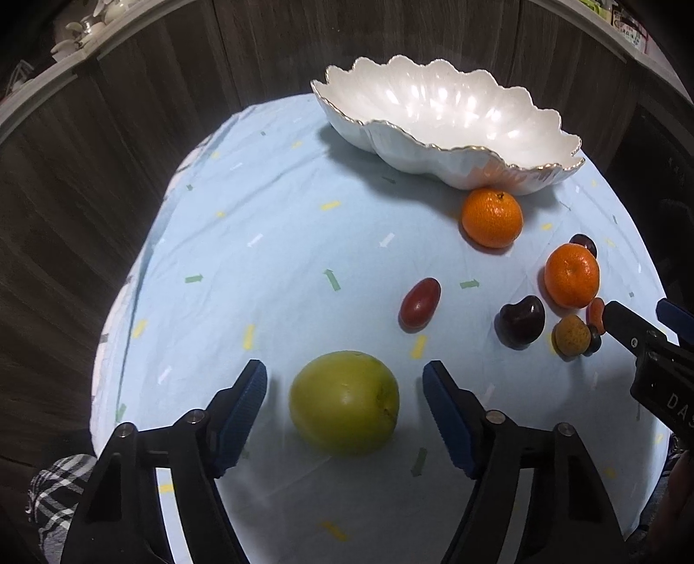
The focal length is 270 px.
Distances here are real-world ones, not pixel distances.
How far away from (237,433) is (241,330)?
0.277 feet

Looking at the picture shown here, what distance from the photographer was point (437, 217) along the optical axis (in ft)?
0.629

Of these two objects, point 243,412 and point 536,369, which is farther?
point 536,369

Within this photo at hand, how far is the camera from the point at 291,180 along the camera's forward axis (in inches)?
8.55

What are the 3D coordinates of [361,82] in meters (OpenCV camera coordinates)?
(0.022, -0.264, 0.252)

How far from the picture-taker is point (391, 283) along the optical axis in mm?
165

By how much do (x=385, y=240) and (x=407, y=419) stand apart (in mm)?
117

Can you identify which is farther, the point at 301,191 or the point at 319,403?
the point at 301,191

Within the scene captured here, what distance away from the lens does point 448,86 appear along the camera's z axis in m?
0.266

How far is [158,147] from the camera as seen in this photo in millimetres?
513

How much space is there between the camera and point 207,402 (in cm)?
13.2

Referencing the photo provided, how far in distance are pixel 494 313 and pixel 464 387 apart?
0.053 m

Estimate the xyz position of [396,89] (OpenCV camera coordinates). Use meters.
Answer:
(0.070, -0.274, 0.272)

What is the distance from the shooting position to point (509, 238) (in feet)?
0.522

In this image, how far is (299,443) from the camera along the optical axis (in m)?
0.122

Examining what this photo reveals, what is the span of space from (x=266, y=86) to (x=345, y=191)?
0.450m

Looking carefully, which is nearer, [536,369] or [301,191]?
[536,369]

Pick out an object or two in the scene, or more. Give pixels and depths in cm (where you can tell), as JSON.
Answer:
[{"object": "green apple", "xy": [344, 401], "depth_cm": 9.4}, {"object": "white scalloped bowl", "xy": [438, 143]}]
